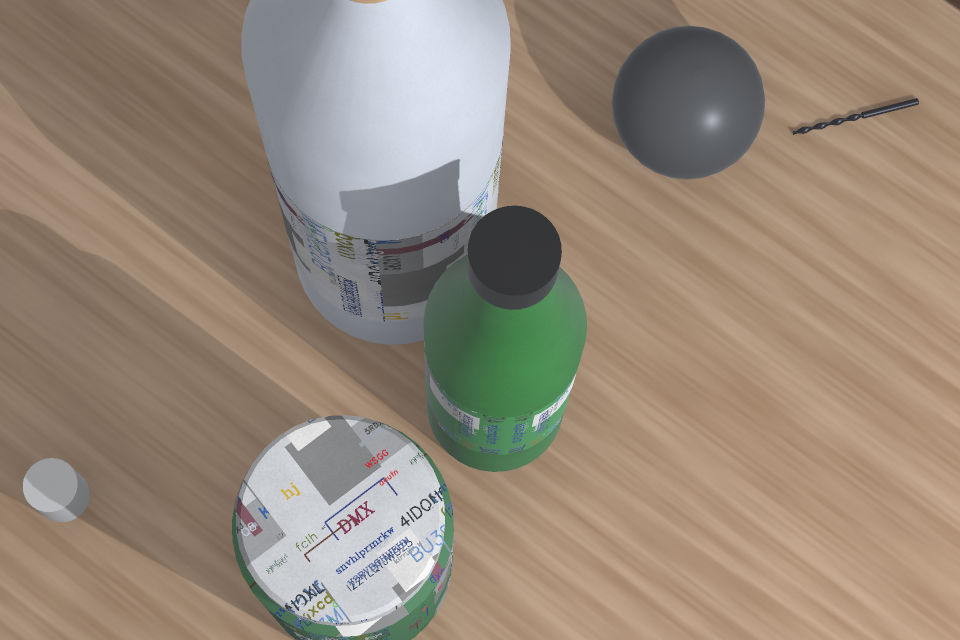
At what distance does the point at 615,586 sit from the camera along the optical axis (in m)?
0.802

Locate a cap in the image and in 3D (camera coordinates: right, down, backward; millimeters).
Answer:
(56, 490), at (-176, 71, -780)

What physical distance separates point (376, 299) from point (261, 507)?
112 mm

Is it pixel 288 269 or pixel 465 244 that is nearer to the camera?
pixel 465 244

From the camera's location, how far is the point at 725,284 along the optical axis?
2.748 feet

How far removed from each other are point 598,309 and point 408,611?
0.196 m

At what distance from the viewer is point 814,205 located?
84.8 cm

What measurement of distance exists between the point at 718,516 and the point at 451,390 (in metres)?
0.175

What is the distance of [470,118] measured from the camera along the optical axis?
0.603 metres

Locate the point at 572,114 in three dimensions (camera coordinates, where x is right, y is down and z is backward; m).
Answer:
(0.042, -0.094, -0.857)

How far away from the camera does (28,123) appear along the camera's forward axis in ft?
2.791

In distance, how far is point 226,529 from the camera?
2.643 feet

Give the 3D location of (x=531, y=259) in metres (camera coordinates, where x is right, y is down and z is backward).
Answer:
(0.016, -0.019, -0.598)

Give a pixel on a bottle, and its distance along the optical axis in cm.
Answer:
[503, 343], 64.8 cm

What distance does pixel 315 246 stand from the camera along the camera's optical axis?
71.5cm

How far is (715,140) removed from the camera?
31.41 inches

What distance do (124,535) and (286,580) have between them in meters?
0.152

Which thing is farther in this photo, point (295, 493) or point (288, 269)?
point (288, 269)

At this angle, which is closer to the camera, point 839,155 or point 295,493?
point 295,493
